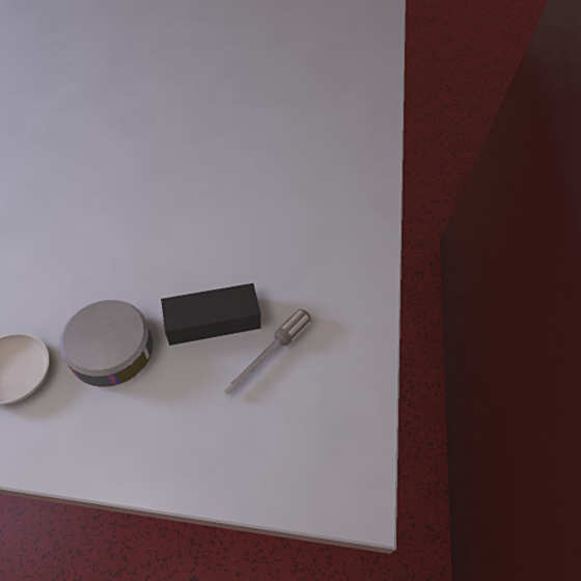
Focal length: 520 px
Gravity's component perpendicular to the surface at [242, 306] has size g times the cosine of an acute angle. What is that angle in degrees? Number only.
0

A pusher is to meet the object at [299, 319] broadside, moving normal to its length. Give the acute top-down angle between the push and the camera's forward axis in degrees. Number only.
49

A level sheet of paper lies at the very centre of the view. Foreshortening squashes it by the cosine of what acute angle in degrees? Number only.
34

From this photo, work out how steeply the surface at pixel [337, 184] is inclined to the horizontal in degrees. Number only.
0

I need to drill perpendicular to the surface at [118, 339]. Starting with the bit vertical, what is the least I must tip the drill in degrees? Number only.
0

